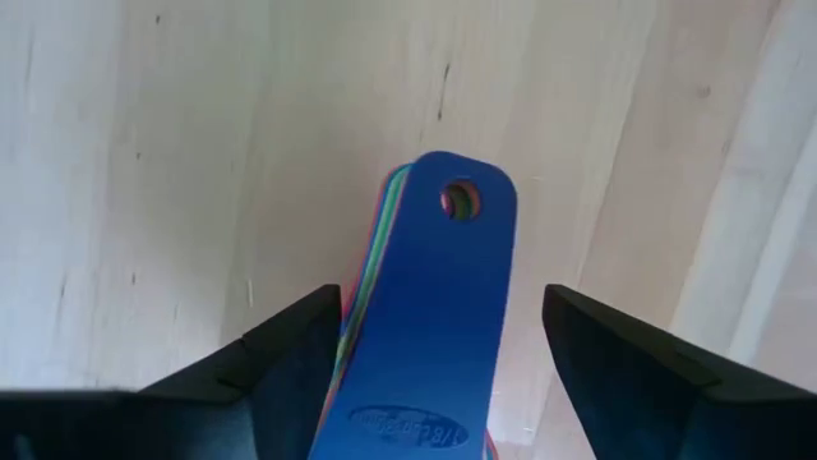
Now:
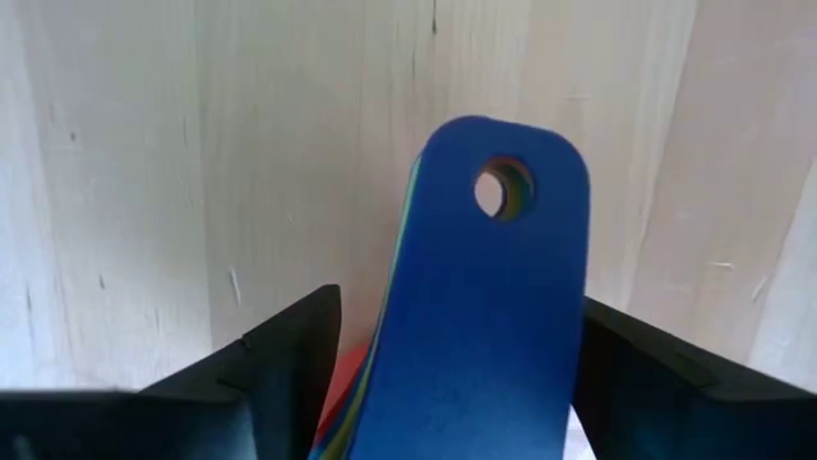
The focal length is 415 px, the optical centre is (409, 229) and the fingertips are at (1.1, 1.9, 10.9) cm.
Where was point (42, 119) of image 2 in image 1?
[115, 139]
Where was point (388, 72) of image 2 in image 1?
[402, 138]
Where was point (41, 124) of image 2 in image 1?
[113, 142]
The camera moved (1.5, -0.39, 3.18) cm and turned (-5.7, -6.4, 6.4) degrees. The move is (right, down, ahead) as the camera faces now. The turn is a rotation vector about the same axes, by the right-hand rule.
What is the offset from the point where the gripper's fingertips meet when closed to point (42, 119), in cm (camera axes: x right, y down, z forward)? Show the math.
Match in image 1: (115, 139)
Lens distortion: small
With the camera's turn undone = (115, 139) rotated by (5.7, 6.4, -6.4) degrees = (165, 132)
Disparity in x = 165 - 42 = 123 px
Pixels from centre = 165 - 409 = -244 px
Depth = (focal length * move right - pixels from centre * move ahead) / disparity = (415 * 1.5 - (-244) * 3.18) / 123 = (622.5 - (-775.92)) / 123 = 1398.42 / 123 = 11.4 cm
Right of the camera = (x - centre x) * depth / focal length = (42 - 409) * 11.4 / 415 = -10.1 cm
Down from the camera = (y - centre y) * depth / focal length = (119 - 229) * 11.4 / 415 = -3.0 cm
From the fingertips = (right, down, depth) - fingertips = (-10.1, -3.0, 11.4) - (1.1, 1.9, 10.9) = (-11.2, -4.9, 0.5) cm
Between the fingers? no
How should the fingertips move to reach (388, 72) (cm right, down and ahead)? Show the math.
Match in image 1: (402, 138)
Lens distortion: small
With the camera's turn undone = (402, 138) rotated by (5.7, 6.4, -6.4) degrees = (436, 92)
Disparity in x = 436 - 388 = 48 px
Pixels from centre = 436 - 409 = 27 px
Depth = (focal length * move right - pixels from centre * move ahead) / disparity = (415 * 1.5 - 27 * 3.18) / 48 = (622.5 - 85.86) / 48 = 536.64 / 48 = 11.2 cm
Right of the camera = (x - centre x) * depth / focal length = (388 - 409) * 11.2 / 415 = -0.6 cm
Down from the camera = (y - centre y) * depth / focal length = (72 - 229) * 11.2 / 415 = -4.2 cm
From the fingertips = (right, down, depth) - fingertips = (-0.6, -4.2, 11.2) - (1.1, 1.9, 10.9) = (-1.7, -6.1, 0.3) cm
Between the fingers? no
